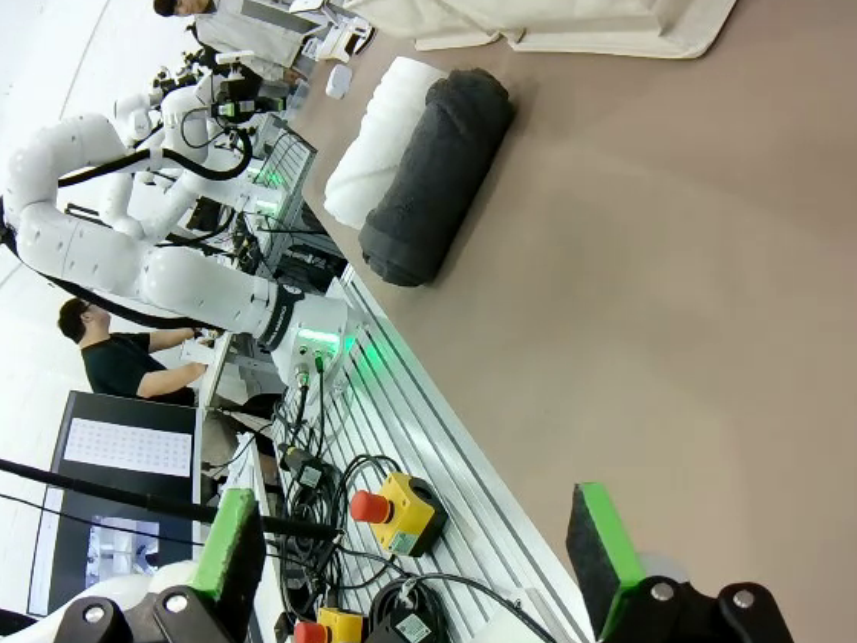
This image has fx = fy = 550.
The grey towel at pixel column 433, row 178 measures eight centimetres across.
